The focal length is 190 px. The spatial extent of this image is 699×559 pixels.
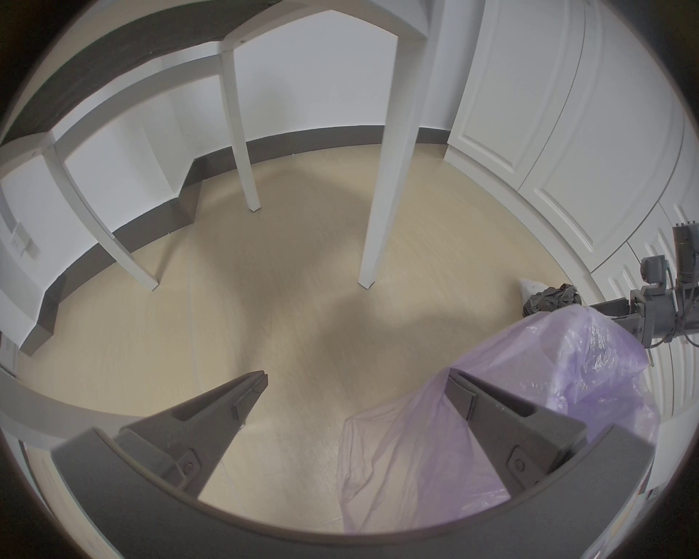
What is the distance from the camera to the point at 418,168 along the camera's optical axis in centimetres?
67.9

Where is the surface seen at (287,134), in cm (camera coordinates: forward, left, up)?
(60.0, 24.0, 56.6)

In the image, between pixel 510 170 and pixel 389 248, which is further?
pixel 510 170

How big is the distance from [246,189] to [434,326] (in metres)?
0.530

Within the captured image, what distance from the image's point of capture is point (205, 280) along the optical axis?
344mm

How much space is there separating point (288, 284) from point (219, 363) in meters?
0.190

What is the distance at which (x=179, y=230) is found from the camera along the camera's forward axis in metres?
0.416

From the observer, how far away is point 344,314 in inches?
12.97

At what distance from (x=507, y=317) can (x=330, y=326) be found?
1.281ft

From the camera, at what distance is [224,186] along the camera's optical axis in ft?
1.750

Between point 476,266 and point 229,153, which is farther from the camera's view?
point 229,153

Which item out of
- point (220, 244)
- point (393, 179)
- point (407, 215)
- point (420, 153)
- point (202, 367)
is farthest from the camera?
point (420, 153)

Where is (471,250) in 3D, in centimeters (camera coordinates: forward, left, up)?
(44.3, -32.1, 7.8)

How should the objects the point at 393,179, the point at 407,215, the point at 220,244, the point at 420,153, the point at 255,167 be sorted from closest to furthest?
the point at 393,179 → the point at 220,244 → the point at 407,215 → the point at 255,167 → the point at 420,153

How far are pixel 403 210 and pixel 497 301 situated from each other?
0.340 metres

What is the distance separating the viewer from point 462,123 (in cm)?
58.4

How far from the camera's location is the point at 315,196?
51.1 centimetres

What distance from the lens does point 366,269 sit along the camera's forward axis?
12.53 inches

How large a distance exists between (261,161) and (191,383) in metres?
0.764

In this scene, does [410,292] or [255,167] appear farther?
[255,167]

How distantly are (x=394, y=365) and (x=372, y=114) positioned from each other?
0.950 metres

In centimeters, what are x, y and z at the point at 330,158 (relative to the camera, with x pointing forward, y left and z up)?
(66.7, 7.5, 48.6)

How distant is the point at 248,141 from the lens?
0.548 metres
